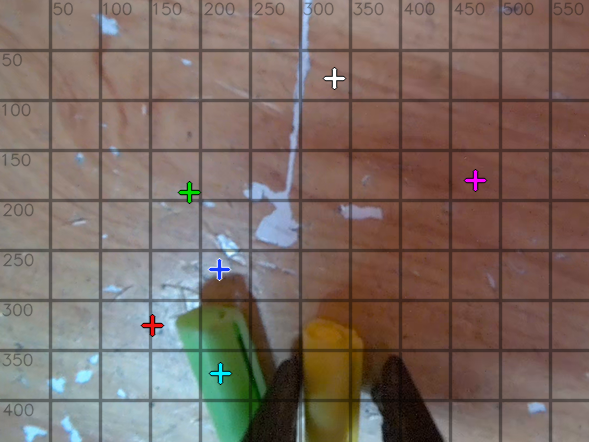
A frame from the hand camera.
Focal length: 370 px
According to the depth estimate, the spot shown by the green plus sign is 3.7 inches from the camera.
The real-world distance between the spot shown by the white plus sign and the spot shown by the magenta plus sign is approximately 1.6 inches.
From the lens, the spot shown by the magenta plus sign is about 3.3 inches away.
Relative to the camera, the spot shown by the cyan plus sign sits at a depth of 3.8 inches.
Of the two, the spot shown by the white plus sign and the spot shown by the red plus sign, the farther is the spot shown by the red plus sign.
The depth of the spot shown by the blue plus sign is 3.9 inches.
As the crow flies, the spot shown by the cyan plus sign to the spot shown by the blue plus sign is 0.9 inches.
